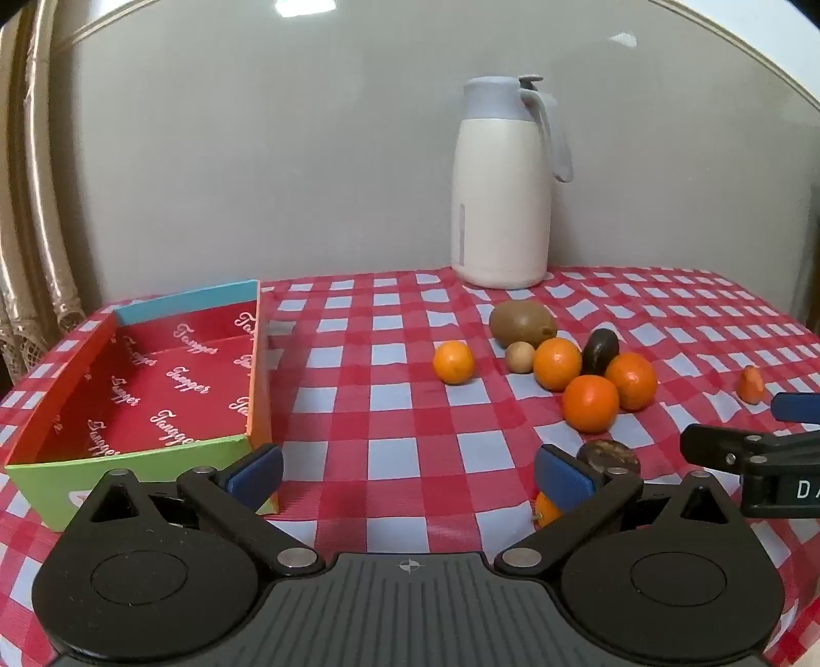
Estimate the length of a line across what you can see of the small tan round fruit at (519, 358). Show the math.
True size ≈ 2.5 cm
Edge pixels: (517, 373), (522, 341)
Apparent size = √((522 − 517)² + (373 − 341)²) = 32 px
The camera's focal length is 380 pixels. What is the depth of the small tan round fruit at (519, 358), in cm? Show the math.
Distance = focal length × true size ÷ apparent size = 380 × 2.5 ÷ 32 = 29.7 cm
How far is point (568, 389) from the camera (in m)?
0.230
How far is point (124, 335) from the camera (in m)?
0.301
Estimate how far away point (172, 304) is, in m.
0.319
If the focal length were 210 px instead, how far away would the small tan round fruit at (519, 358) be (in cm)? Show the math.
Distance = focal length × true size ÷ apparent size = 210 × 2.5 ÷ 32 = 16.4 cm
